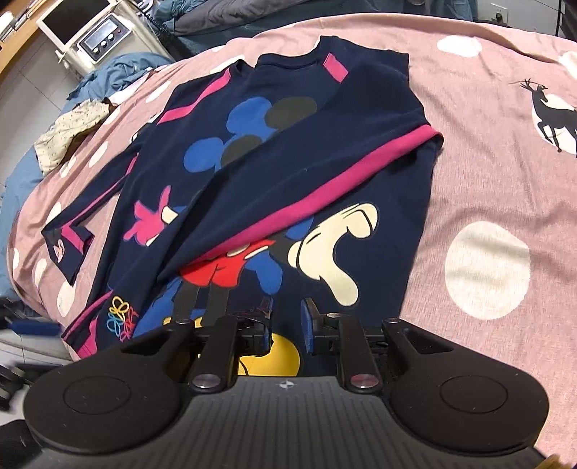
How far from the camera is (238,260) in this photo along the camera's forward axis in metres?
0.206

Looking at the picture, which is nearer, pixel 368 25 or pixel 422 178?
pixel 422 178

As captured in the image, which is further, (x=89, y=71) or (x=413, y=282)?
(x=89, y=71)

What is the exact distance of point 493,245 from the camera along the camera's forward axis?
0.134m

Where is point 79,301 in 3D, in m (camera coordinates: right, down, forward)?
(-0.290, 0.088, 0.290)

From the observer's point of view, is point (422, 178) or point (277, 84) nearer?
point (422, 178)

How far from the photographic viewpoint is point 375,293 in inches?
6.04

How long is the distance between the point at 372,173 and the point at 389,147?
24 mm

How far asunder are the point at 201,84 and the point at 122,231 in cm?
24.7

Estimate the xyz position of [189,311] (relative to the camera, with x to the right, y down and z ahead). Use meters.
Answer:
(-0.077, 0.059, 0.203)

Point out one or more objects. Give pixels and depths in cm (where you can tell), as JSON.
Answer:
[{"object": "screen", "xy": [106, 30]}, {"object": "navy sweater", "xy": [324, 144], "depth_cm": 21.8}, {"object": "cream cloth", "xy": [68, 133], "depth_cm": 48.4}, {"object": "pink dotted bedspread", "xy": [487, 180], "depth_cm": 15.3}]

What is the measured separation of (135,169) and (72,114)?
536 mm

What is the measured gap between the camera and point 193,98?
0.338 meters

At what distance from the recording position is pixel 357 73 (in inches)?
8.88

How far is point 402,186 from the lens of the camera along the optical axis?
0.173 meters

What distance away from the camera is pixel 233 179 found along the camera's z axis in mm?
240

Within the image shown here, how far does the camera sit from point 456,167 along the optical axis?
170mm

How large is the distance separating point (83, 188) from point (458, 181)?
559 mm
